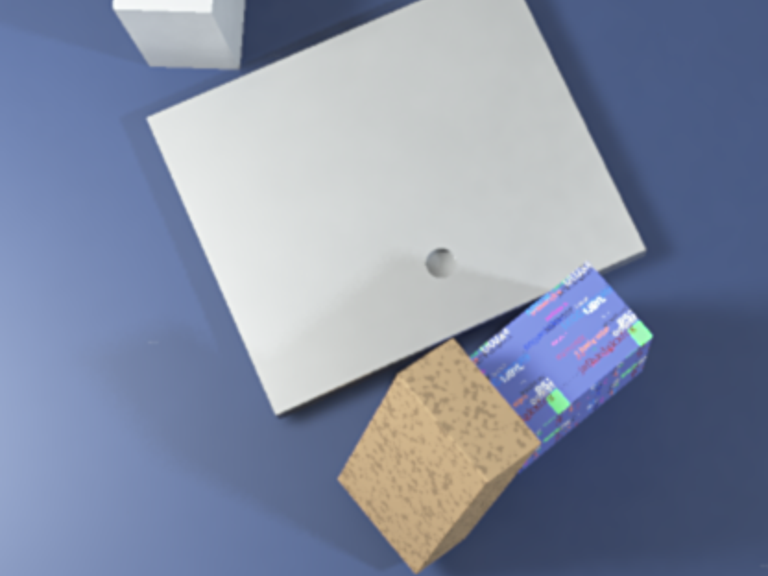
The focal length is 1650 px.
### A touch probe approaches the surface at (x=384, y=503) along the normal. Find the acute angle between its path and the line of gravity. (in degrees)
65

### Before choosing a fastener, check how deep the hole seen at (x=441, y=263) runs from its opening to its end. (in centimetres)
0.7

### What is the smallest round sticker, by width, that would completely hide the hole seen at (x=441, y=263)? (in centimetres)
1.6

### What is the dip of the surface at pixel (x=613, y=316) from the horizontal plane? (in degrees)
0

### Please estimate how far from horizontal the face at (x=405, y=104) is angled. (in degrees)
0

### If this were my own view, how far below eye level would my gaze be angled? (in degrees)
75

